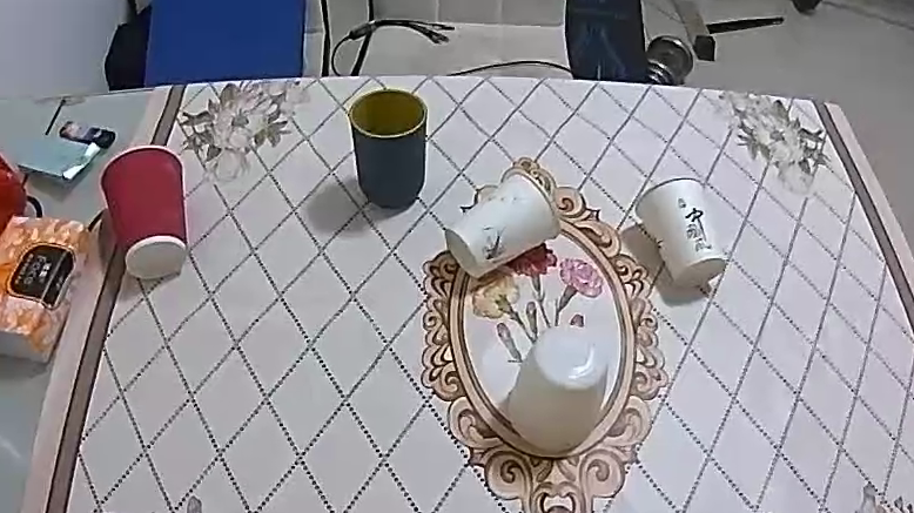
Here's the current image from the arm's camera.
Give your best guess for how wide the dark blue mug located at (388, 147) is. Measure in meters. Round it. 0.07 meters
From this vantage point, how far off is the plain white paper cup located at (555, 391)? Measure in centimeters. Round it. 53 centimeters
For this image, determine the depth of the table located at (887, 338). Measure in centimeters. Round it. 64 centimeters
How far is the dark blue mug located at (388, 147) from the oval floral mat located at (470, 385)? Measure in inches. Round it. 9 inches
